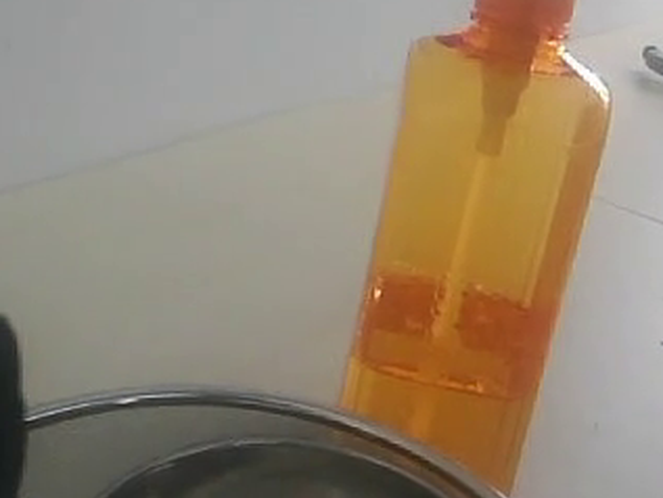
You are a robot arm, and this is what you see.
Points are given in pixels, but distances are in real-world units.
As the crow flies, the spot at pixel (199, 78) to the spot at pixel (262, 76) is 7.4 centimetres.
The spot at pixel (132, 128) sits 74.0 centimetres from the camera.
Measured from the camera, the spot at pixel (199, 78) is 77.3 centimetres away.
